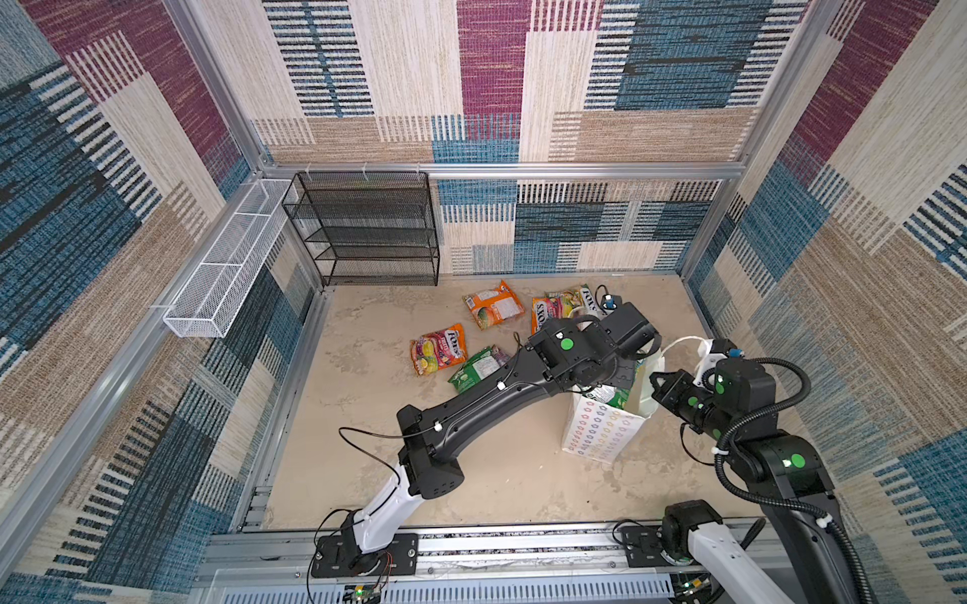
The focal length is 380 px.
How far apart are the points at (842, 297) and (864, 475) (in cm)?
32.5
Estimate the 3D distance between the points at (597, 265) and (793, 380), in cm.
61.6
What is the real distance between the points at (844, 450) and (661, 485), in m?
0.338
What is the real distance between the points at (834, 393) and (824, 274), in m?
0.234
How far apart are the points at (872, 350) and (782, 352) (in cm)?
21.2
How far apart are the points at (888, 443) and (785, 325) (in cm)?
29.5
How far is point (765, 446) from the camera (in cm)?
46.7
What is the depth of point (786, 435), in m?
0.481
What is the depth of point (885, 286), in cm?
64.3
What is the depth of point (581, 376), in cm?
47.3
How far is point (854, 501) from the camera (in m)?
0.713
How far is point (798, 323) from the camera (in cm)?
83.0
